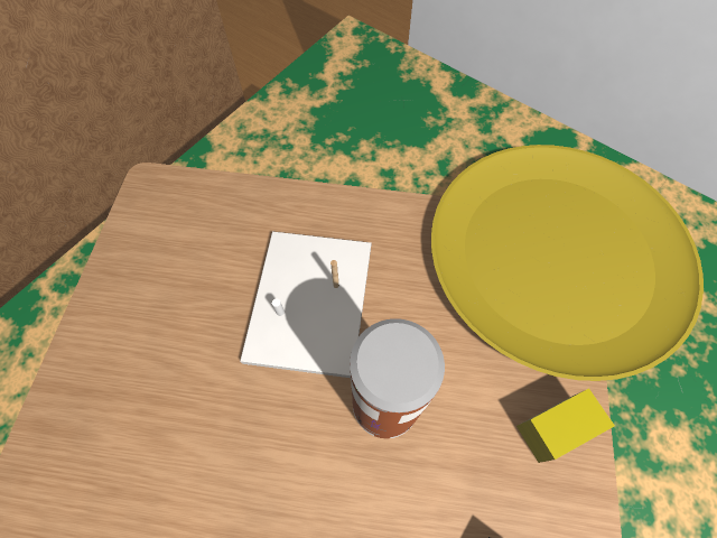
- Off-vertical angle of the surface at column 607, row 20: 0°
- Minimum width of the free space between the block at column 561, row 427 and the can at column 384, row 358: 0.078 meters
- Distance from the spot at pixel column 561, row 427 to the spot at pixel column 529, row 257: 0.158 meters
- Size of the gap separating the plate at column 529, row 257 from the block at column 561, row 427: 0.010 meters
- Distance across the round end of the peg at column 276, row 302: 0.007 meters
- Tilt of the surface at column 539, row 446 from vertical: 1°
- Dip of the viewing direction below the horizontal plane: 64°
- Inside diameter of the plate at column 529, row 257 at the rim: 0.234 meters
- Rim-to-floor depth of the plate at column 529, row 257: 0.013 meters
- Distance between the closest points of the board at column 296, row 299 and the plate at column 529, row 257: 0.056 meters
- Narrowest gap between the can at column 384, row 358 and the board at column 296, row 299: 0.007 meters
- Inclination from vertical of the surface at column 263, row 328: 90°
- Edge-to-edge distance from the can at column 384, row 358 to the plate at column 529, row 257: 0.066 meters
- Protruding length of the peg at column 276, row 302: 0.022 meters
